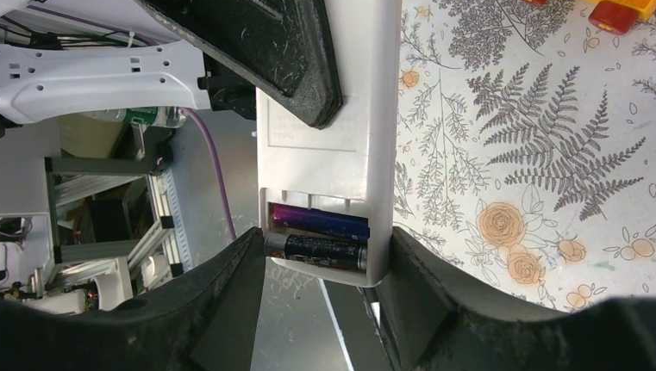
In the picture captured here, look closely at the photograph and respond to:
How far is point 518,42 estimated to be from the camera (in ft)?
1.047

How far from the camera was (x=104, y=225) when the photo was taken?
99.96 inches

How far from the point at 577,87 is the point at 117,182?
2588 mm

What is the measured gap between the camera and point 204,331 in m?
0.078

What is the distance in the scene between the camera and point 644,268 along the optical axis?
261 mm

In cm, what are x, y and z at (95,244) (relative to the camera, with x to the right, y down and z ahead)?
(-121.4, 31.0, 192.9)

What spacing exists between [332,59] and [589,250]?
0.903 feet

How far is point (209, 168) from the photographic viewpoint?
68.9 centimetres

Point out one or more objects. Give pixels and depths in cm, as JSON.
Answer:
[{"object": "small white-grey plastic remote control", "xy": [313, 157], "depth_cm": 13.1}]

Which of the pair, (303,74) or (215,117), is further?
(215,117)

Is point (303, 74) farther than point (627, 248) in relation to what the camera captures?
No

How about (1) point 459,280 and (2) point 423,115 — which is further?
(2) point 423,115

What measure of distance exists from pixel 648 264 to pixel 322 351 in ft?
1.178

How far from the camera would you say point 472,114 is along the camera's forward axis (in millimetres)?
348

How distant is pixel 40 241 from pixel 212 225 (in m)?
1.945

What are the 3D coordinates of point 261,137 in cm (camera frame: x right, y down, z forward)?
(-2.5, -1.8, 14.2)

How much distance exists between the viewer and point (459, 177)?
1.170 feet

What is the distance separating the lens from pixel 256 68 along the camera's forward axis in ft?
0.413
